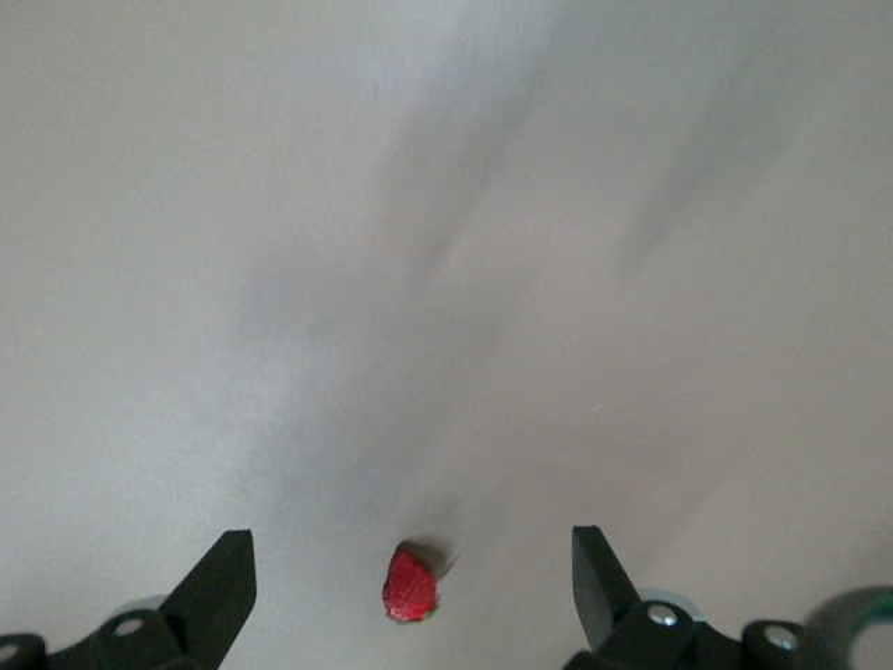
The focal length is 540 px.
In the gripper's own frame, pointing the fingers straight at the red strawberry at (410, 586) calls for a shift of 0.4 inches left and 3.7 inches down.
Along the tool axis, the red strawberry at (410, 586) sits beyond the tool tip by 4.8 inches.
